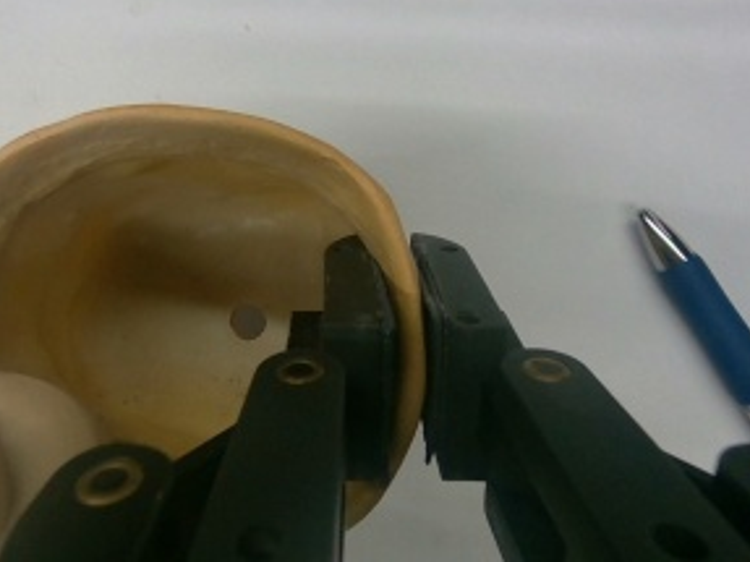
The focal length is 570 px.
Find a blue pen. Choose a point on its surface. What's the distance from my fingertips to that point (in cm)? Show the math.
Where the fingertips would meet: pixel (386, 290), depth ≈ 11.2 cm
Blue pen: pixel (719, 333), depth ≈ 14.1 cm
Ahead = object depth − fingertip depth = 14.1 − 11.2 = 2.9 cm
Right of the fingertips ≈ 8.6 cm
Down from the fingertips ≈ 1.3 cm
Straight-line distance = √(ahead² + right² + down²) = √(2.9² + 8.6² + 1.3²) = 9.2 cm
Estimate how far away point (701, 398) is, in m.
0.147
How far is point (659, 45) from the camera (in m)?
0.162
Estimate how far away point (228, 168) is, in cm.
11.8
